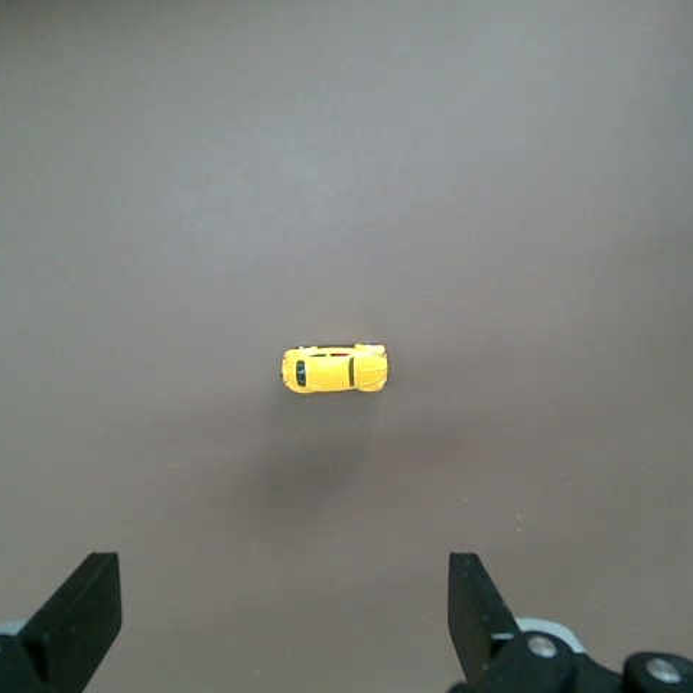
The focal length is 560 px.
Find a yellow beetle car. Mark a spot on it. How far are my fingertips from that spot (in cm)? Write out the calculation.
Where the fingertips would meet: at (286, 564), depth ~ 16.4 cm
Yellow beetle car: at (312, 368), depth ~ 54.5 cm
Forward = object depth - fingertip depth = 54.5 - 16.4 = 38.1 cm
Right of the fingertips ~ 0.1 cm
Down from the fingertips ~ -4.7 cm
Total distance = sqrt(forward**2 + right**2 + down**2) = sqrt(38.1**2 + 0.1**2 + (-4.7)**2) = 38.4 cm
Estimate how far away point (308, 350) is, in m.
0.561
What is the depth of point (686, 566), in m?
0.617
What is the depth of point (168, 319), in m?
0.570
